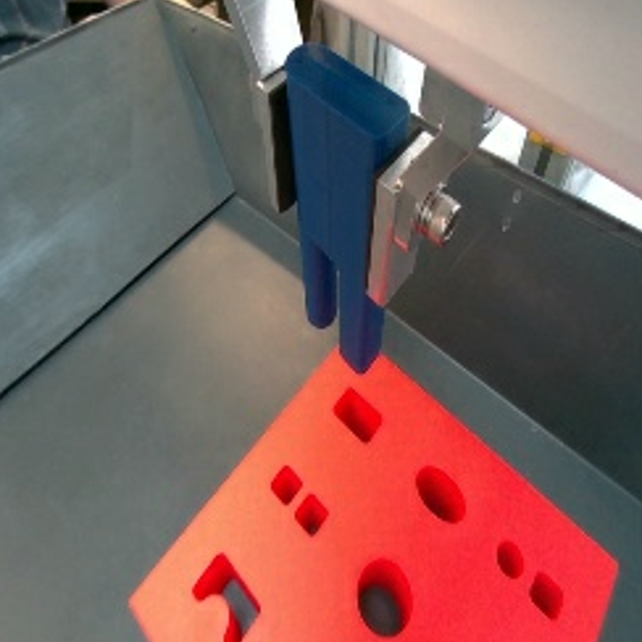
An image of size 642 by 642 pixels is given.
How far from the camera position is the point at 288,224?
49.8cm

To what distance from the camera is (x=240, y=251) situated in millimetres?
491

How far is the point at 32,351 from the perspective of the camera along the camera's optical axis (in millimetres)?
408

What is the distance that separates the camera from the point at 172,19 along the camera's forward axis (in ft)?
1.62

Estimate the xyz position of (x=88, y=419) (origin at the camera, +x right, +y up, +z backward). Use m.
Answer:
(-0.219, -0.070, -0.382)

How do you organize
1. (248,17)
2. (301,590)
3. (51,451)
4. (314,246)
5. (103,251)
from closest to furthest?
1. (248,17)
2. (314,246)
3. (301,590)
4. (51,451)
5. (103,251)

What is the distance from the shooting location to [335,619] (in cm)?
25.8

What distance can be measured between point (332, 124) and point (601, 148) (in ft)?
0.22

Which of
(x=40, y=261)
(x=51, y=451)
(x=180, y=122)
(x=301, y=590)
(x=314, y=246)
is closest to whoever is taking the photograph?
(x=314, y=246)

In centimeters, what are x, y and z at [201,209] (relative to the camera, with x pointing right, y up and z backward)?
(-15.1, 10.6, -51.3)

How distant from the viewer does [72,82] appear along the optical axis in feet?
1.46

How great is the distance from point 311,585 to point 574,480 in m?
0.24

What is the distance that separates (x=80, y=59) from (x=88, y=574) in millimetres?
404

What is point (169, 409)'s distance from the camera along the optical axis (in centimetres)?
38.7

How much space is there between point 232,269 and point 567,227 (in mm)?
334

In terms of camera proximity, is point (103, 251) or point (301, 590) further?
point (103, 251)

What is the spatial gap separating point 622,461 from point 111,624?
0.41 m

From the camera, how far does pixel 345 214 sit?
0.13 m

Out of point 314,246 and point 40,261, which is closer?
point 314,246

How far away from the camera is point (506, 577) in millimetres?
270

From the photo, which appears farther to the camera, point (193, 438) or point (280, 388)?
point (280, 388)

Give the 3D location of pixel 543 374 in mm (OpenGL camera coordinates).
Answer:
(196, -36, -363)

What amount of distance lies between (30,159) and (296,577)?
1.346ft
